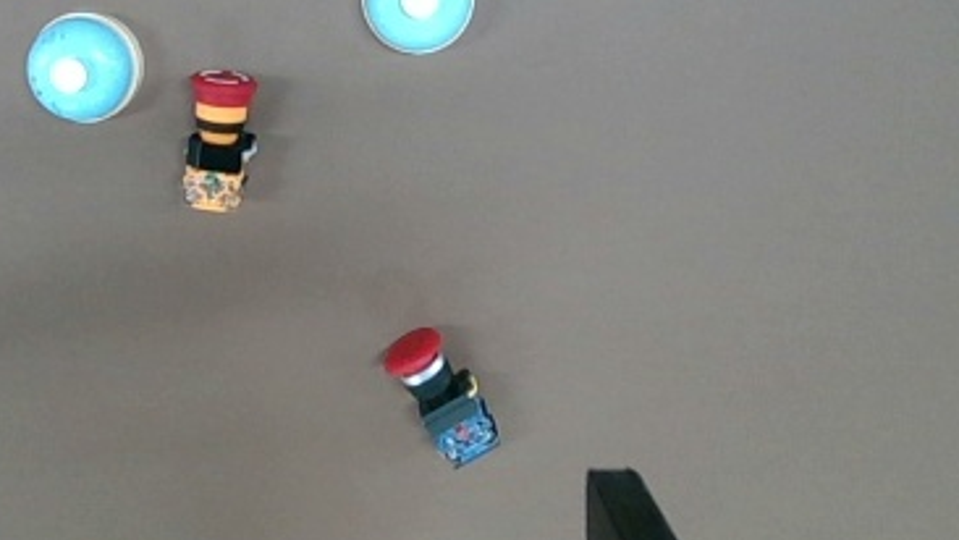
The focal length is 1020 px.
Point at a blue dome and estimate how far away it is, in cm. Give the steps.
Position in the image: (82, 58)
Edges: (27, 68), (142, 68)
Span in pixels = 142 - 27 = 115 px
Physical span ~ 6.3 cm
Distance from the camera = focal length * physical span / span in pixels = 1020 * 6.3 / 115 = 55.9 cm
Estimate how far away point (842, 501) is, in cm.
62.6
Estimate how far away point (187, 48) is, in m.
0.592
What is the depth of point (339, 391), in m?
0.625
